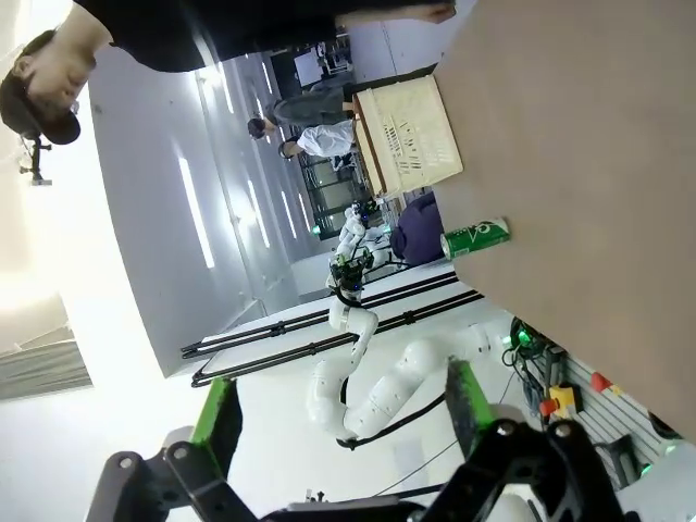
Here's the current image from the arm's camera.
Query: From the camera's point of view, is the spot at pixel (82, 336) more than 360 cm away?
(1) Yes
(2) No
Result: (2)
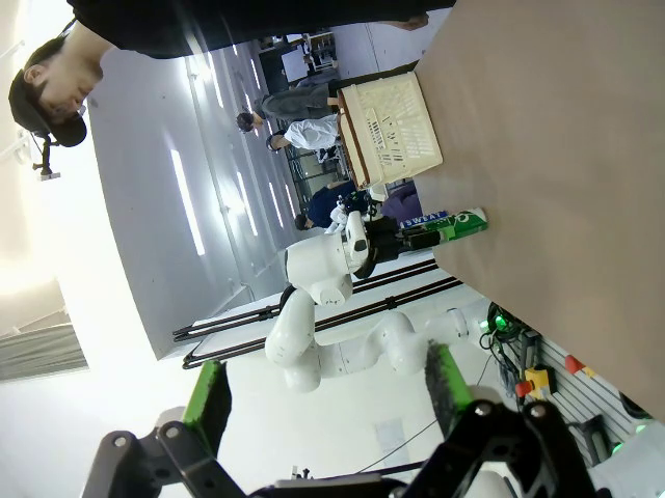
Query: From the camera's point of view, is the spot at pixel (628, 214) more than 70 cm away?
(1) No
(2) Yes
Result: (1)
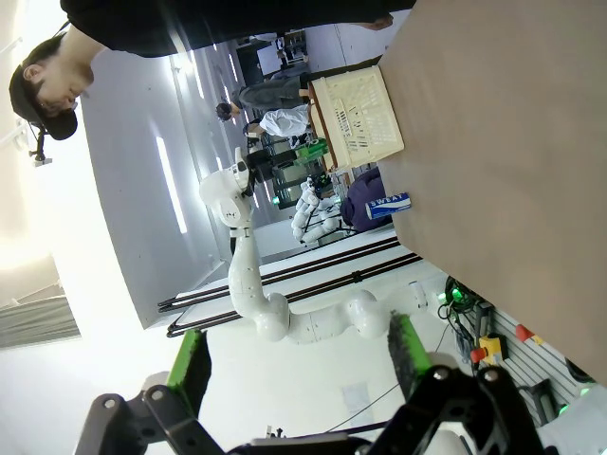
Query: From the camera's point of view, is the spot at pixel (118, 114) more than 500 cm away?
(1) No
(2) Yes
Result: (1)
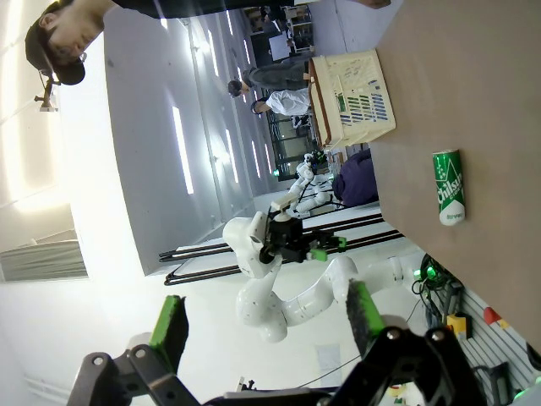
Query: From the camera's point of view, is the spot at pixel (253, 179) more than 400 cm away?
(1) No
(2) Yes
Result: (2)
